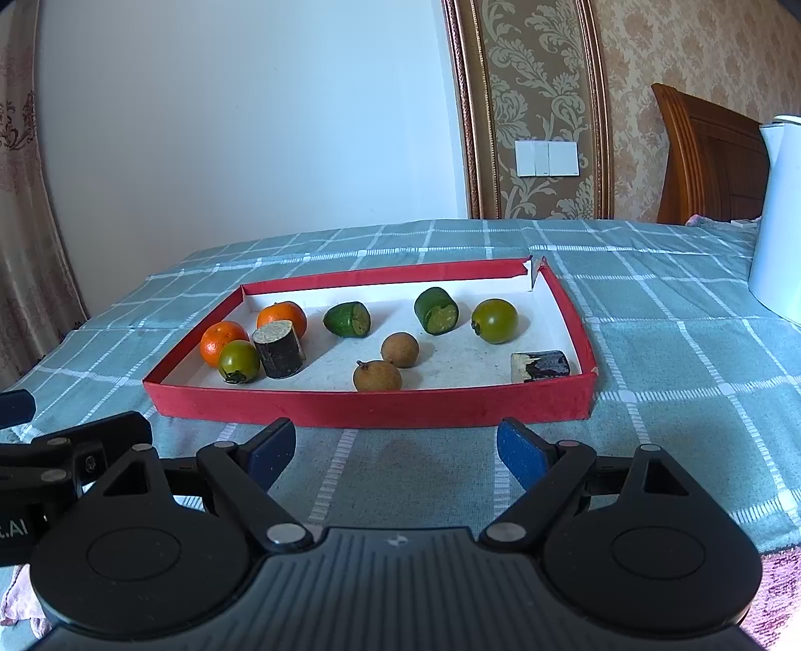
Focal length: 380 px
The green tomato at 493,319 — how wide is it in reality?
(A) 6.8 centimeters
(B) 3.6 centimeters
Answer: (B) 3.6 centimeters
Please compare the red tray and the brown fruit at 399,349 and say which is nearer to the camera.
(A) the red tray
(B) the brown fruit
Answer: (A) the red tray
What's the camera depth reading for the green tomato at 493,319?
(A) 15.7 centimeters
(B) 27.4 centimeters
Answer: (B) 27.4 centimeters
